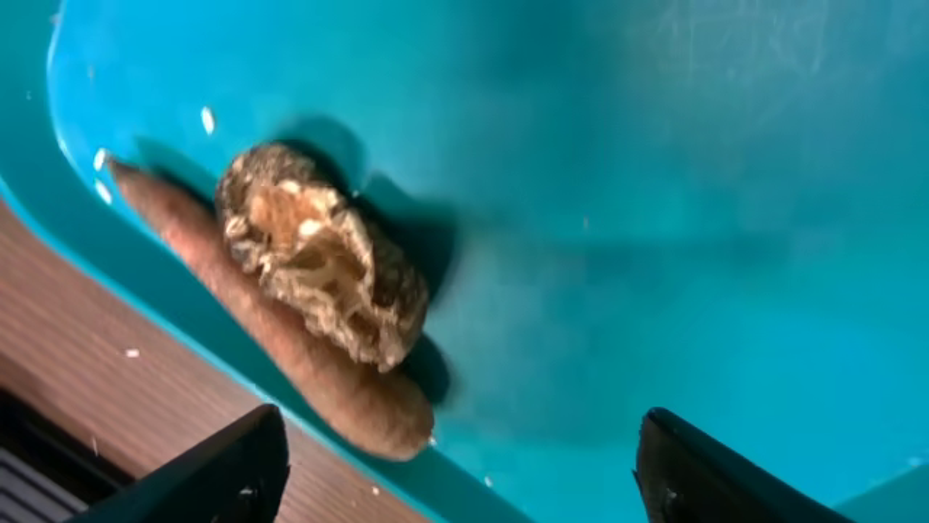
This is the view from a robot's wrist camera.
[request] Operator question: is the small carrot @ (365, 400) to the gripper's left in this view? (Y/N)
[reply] Y
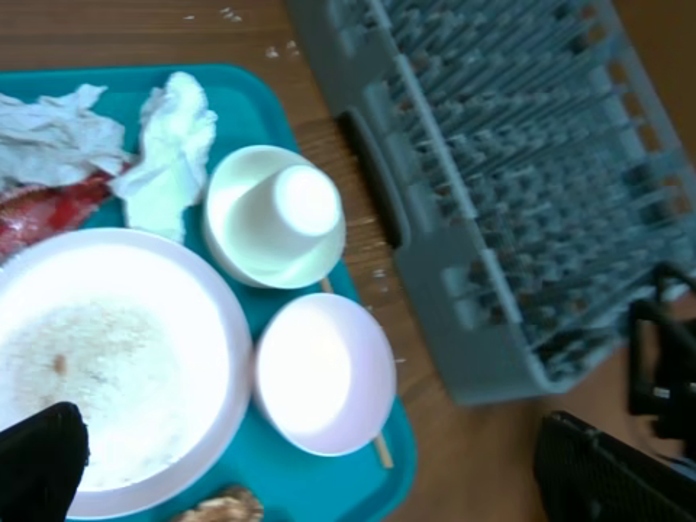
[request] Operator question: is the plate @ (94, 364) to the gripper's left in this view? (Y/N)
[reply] Y
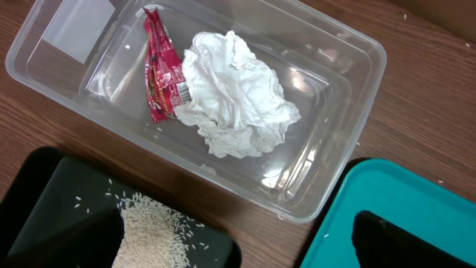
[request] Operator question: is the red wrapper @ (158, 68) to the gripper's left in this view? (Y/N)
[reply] Y
